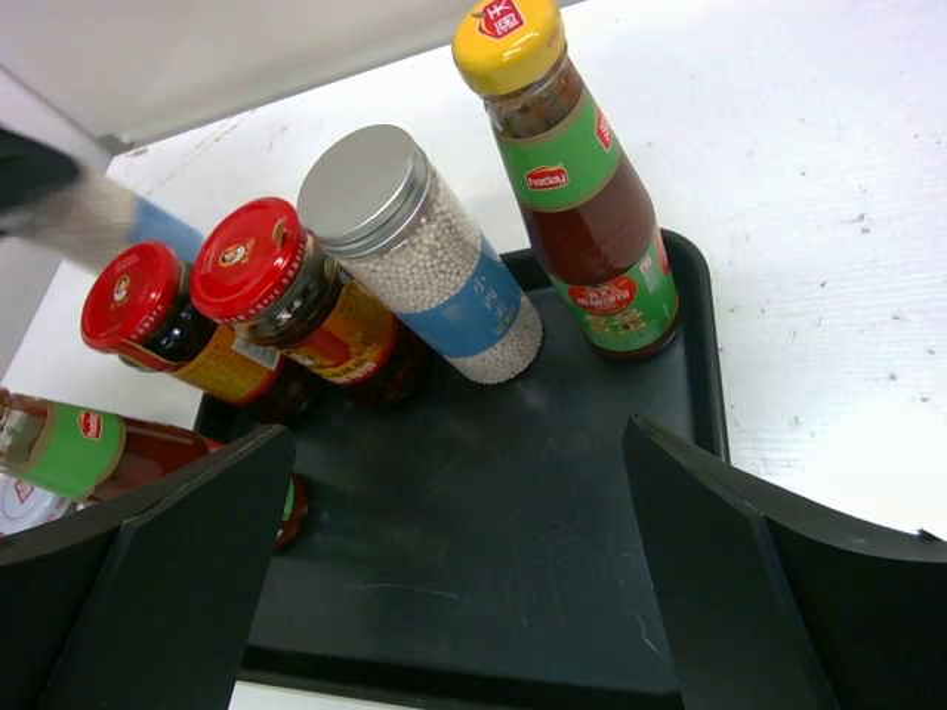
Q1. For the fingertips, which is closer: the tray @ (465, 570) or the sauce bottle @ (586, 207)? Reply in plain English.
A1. The closer one is the sauce bottle.

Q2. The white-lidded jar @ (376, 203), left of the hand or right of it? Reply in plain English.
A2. I'd say left.

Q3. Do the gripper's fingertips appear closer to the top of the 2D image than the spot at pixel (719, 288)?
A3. No.

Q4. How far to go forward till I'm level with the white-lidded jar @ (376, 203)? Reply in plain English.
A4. Still 4.2 in.

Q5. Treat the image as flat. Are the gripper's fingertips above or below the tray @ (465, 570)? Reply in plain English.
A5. The gripper's fingertips appear above the tray @ (465, 570) in the image.

